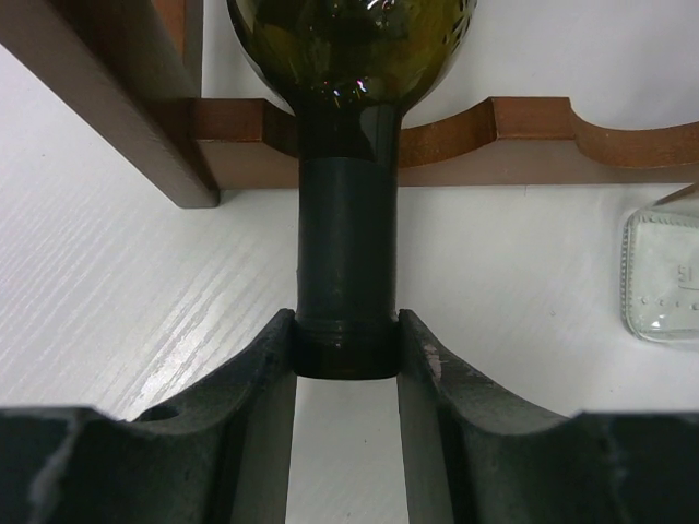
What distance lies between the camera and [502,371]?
173 mm

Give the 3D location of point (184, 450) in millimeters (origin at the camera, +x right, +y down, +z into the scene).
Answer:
(-17, 20, 49)

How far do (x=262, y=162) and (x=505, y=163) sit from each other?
0.267 ft

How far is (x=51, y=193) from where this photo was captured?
0.175 metres

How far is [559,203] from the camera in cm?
18.5

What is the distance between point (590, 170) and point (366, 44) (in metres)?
0.100

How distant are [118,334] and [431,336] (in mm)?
114

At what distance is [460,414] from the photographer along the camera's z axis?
7.3cm

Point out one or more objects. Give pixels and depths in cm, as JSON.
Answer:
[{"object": "dark green wine bottle", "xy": [346, 66], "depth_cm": 11.9}, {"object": "reddish-brown wine rack", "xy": [551, 131], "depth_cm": 14.5}]

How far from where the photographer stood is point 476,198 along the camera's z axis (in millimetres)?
184

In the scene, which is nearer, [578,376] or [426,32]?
[426,32]

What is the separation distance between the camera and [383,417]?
16.8 cm

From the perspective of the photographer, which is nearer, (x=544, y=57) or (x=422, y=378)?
(x=422, y=378)

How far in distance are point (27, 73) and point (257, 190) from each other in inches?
3.95

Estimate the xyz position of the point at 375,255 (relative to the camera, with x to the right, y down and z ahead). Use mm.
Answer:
(7, -2, 130)

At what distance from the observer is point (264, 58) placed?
126mm

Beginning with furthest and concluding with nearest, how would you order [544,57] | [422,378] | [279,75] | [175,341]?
[544,57] > [175,341] > [279,75] > [422,378]

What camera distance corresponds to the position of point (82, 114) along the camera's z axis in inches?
4.04
